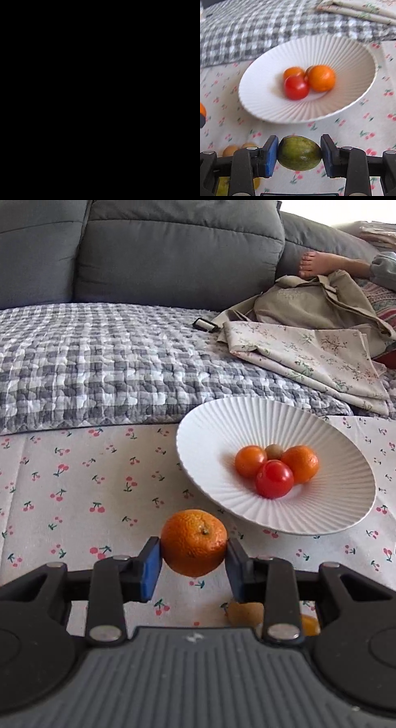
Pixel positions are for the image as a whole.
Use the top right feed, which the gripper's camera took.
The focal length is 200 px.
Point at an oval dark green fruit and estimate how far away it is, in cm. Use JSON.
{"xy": [299, 156], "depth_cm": 12.1}
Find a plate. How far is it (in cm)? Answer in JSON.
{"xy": [267, 104], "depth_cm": 29.3}
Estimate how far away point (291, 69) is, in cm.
33.3
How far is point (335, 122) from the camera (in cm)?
27.1
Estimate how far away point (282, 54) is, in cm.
38.0
